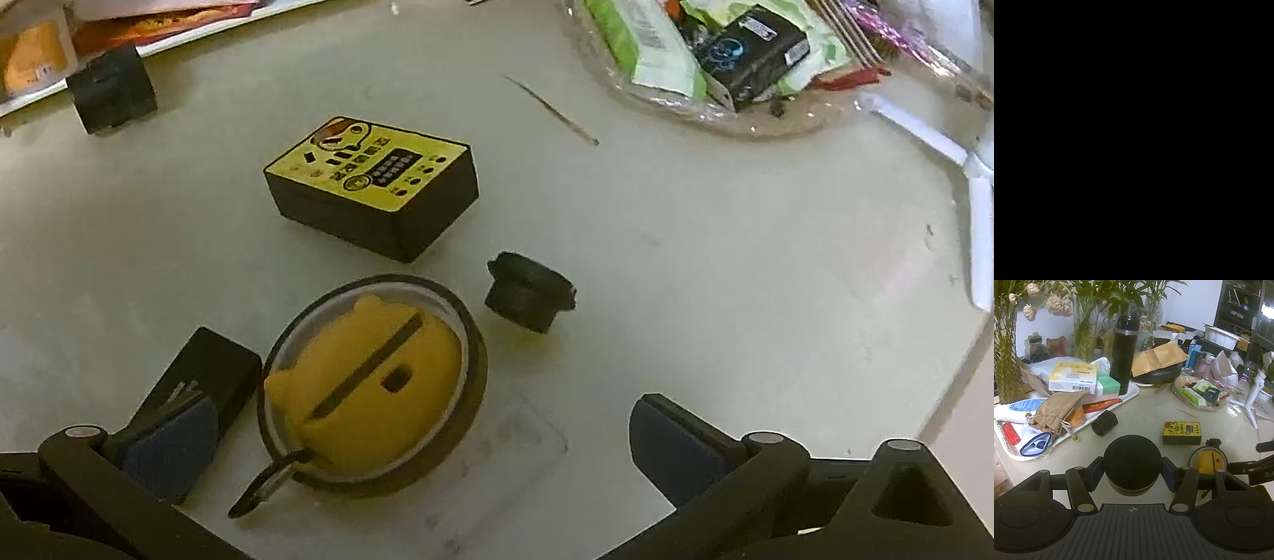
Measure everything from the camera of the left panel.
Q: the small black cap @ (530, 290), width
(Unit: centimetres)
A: 3.4 cm
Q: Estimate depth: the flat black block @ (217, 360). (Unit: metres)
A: 0.242 m
